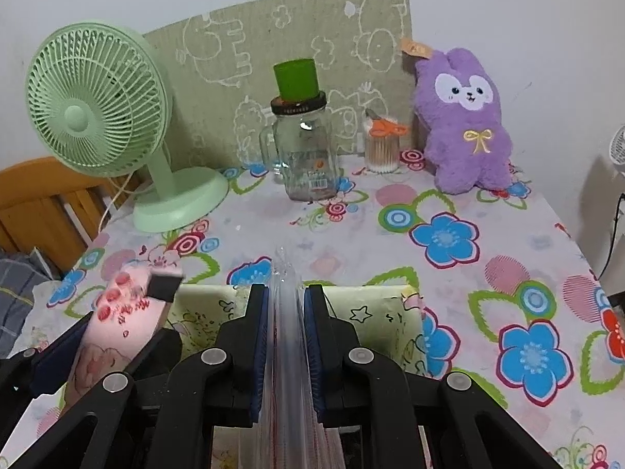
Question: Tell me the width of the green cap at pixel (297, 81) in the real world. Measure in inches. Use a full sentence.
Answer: The real width of the green cap at pixel (297, 81) is roughly 1.9 in.

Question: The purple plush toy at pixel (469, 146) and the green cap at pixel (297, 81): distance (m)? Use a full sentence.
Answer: The Euclidean distance from the purple plush toy at pixel (469, 146) to the green cap at pixel (297, 81) measures 0.237 m.

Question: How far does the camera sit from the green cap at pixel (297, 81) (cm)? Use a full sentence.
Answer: Seen from the camera, the green cap at pixel (297, 81) lies at a depth of 35.8 cm.

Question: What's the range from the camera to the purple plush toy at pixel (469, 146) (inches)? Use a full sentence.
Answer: From the lens, the purple plush toy at pixel (469, 146) is about 14.1 in away.

